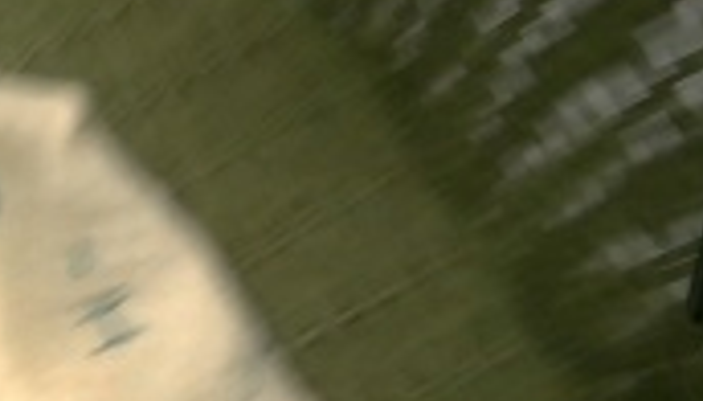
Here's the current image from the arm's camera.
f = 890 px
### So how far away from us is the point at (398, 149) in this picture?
Approximately 23.7 centimetres

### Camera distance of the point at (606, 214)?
Approximately 18.8 centimetres

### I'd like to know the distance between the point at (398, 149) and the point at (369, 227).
Approximately 2.3 centimetres

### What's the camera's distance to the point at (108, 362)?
Approximately 19.3 centimetres

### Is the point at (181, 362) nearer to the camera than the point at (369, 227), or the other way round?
The point at (181, 362)

